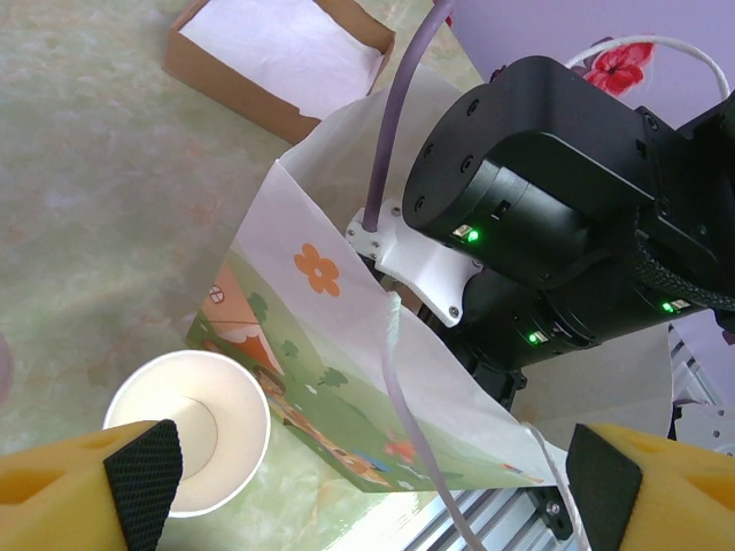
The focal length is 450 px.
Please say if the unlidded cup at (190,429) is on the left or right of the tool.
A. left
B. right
A. left
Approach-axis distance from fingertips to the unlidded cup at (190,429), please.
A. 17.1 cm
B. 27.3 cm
A. 17.1 cm
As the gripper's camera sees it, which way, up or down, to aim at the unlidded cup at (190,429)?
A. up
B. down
B. down
